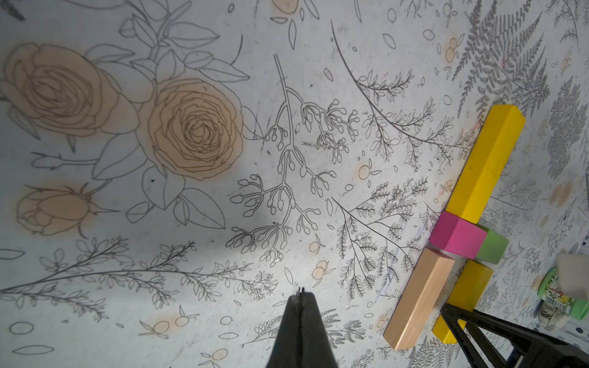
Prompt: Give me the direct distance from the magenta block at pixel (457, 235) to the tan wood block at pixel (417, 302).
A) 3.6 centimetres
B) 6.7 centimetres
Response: B

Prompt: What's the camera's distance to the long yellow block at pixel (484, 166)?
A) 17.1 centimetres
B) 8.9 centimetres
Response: A

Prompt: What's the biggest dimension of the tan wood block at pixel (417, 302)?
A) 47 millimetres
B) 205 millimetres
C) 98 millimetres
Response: C

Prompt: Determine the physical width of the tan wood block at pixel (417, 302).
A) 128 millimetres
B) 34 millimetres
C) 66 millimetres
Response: B

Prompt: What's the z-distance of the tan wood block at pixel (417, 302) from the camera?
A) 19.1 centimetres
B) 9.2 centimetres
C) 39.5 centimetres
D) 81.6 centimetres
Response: A

